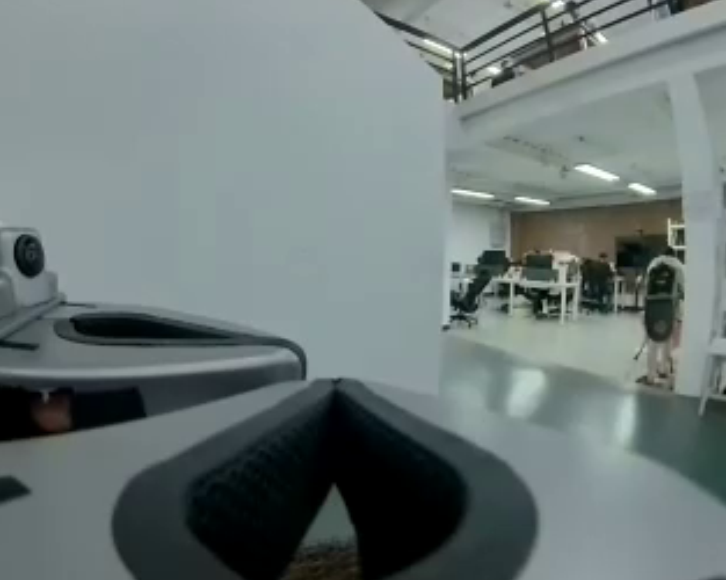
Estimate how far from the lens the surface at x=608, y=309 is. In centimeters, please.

Its depth is about 645.8 cm.

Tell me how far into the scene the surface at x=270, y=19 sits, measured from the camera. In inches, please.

I'd say 43.3 in.

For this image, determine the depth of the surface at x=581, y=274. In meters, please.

I'd estimate 6.490 m.

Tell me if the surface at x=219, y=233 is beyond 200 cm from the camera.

No

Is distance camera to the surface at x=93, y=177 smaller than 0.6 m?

No

